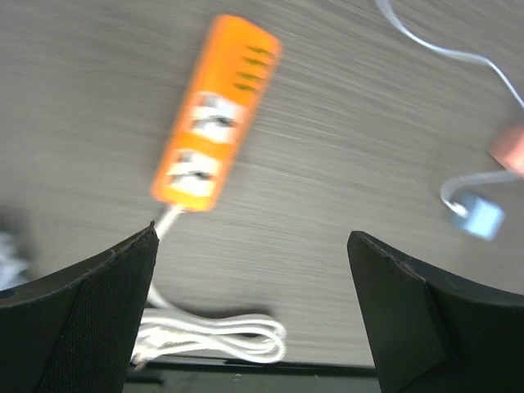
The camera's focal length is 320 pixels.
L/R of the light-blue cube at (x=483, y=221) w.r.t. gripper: right
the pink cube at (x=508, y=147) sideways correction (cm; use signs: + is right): 29.7
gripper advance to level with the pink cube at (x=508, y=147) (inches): 8.0
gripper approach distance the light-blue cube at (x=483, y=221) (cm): 13.5
